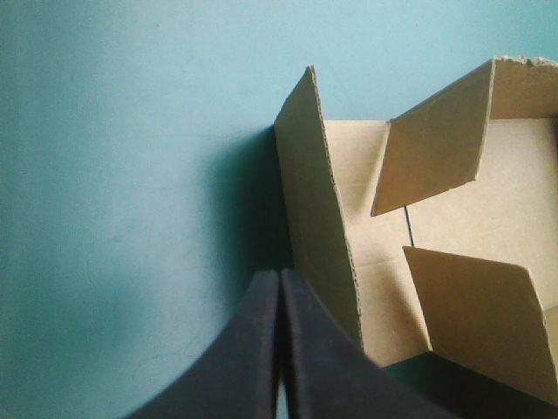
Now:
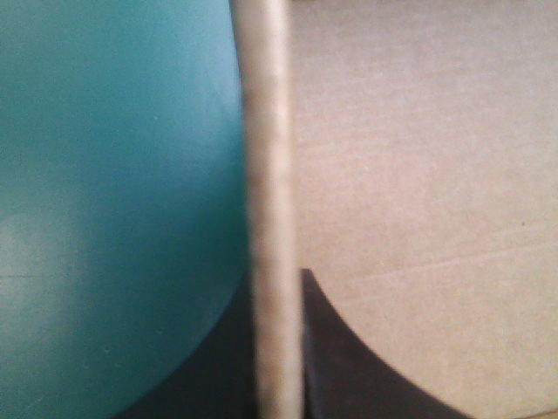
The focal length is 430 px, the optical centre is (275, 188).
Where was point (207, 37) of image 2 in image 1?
[353, 85]
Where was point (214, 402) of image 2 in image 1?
on the gripper
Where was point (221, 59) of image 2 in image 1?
[362, 101]
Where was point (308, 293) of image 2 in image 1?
on the gripper
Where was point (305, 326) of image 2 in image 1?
on the gripper
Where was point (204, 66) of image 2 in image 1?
[352, 104]
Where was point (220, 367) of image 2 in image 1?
on the gripper
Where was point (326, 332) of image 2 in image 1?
on the gripper
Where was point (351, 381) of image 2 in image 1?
on the gripper
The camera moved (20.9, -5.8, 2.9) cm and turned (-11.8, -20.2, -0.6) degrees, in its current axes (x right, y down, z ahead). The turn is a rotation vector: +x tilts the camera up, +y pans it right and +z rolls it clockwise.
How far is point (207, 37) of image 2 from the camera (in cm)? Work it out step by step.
Same point in image 1: (353, 85)
Lens distortion: small
With the camera's turn undone = (353, 85) rotated by (11.8, 20.2, 0.6) degrees = (546, -38)
Parallax in x = 546 - 207 = 339 px
Pixels from centre = 546 - 275 = 271 px
Depth = (focal length · move right - pixels from centre · move ahead) / parallax = (430 · 20.9 - 271 · 2.9) / 339 = (8987 - 785.9) / 339 = 8201.1 / 339 = 24.2 cm
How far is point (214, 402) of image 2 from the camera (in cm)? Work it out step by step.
Same point in image 1: it moves with the camera, so can't triangulate
Estimated depth ≈ 6.2 cm
